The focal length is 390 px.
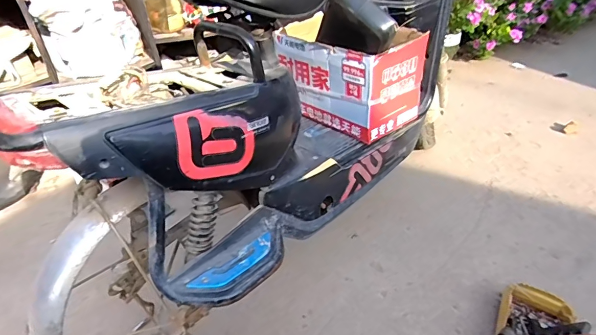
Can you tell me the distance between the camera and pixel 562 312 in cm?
81.4

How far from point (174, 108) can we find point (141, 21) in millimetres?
1048

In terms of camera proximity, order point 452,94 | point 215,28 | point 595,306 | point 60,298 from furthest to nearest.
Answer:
point 452,94 → point 595,306 → point 215,28 → point 60,298

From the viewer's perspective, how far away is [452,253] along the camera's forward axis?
102.7cm

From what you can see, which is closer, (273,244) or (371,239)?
(273,244)

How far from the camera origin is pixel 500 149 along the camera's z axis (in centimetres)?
131.9

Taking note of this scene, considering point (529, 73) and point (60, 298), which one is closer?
point (60, 298)

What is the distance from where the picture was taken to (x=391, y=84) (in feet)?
2.773

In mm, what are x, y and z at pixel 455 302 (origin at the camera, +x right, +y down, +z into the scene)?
(362, 309, 904)

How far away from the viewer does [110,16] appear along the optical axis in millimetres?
1381

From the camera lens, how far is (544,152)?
1247 mm

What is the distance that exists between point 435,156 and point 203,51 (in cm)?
91.4

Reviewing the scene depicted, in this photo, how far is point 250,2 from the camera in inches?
22.05

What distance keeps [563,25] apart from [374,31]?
49.82 inches

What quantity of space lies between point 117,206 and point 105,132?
0.545 ft

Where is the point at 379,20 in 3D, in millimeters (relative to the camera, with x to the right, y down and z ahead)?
(150, -273, 728)

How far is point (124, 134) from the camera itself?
46.2 cm

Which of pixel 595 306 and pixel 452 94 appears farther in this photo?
pixel 452 94

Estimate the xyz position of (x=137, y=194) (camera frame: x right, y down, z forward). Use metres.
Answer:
(-0.242, 0.041, 0.594)

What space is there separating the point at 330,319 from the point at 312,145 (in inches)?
15.65

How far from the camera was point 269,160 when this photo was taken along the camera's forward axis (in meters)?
0.659

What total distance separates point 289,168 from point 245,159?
0.556 feet

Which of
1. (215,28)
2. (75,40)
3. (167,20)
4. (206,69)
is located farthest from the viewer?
(167,20)
